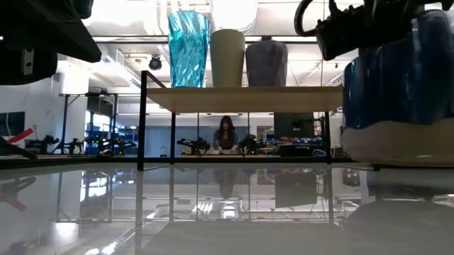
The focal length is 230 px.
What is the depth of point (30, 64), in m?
0.273
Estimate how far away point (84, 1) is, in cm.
27.2
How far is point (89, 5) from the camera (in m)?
0.281
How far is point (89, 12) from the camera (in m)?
0.283
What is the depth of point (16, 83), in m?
0.254
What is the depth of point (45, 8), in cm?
19.3
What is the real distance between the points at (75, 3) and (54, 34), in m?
0.097
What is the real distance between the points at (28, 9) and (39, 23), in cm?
1.2
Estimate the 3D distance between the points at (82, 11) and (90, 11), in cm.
0.8
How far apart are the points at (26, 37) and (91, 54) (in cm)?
5.5
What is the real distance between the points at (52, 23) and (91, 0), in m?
0.105
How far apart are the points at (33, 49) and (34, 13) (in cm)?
9.5
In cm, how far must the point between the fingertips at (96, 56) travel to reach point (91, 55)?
0.6
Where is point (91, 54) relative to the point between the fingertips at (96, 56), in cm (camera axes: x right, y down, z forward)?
-0.1, 0.1, -0.6
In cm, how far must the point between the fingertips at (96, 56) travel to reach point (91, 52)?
0.8
